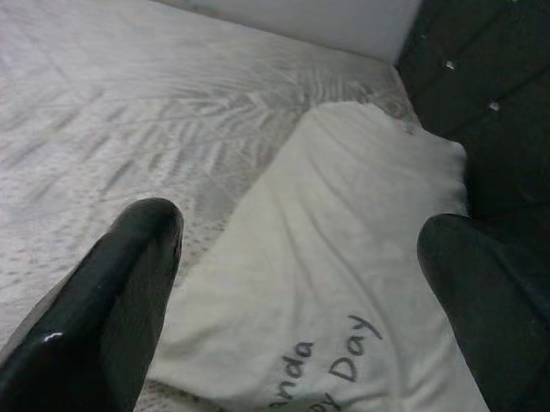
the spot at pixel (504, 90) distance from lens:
75.3 cm
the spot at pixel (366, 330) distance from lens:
35.7 cm
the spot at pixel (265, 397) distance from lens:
34.1 cm
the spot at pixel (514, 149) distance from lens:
69.2 cm
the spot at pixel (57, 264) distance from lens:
48.5 cm
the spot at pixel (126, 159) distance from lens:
66.8 cm
